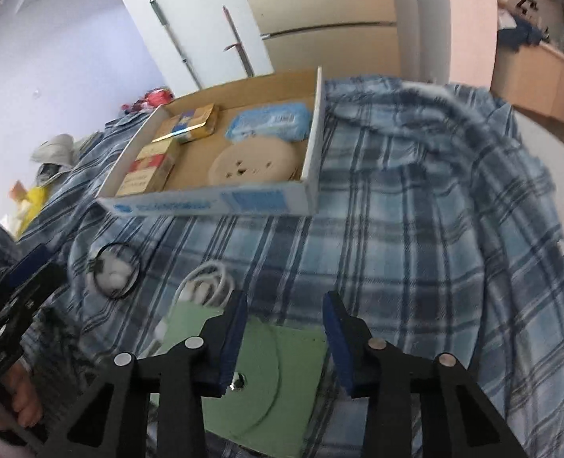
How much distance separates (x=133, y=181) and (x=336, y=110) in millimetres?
238

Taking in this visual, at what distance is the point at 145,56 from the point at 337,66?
2.91 metres

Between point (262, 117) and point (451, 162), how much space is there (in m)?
0.18

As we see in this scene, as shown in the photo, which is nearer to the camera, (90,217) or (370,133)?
(370,133)

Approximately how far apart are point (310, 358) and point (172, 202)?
162 mm

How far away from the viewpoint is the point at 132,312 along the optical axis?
16.9cm

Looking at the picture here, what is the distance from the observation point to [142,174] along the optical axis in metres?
0.23

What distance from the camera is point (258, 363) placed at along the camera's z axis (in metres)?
0.10

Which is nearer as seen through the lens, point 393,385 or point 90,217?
point 393,385

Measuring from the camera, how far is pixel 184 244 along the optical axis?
0.20 metres

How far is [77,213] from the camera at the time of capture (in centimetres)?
24.2

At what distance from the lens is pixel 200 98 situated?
0.29 meters

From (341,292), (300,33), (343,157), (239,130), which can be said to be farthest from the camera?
(300,33)

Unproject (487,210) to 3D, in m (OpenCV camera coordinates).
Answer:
(0.141, -0.014, 0.123)

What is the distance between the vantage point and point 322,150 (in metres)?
0.22

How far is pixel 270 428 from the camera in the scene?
8.5 centimetres

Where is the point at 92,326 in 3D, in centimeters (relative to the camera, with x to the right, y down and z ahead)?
(-16.9, 8.6, 15.5)

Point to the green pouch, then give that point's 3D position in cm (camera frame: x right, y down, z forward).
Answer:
(266, 382), at (-0.7, 7.2, 9.8)
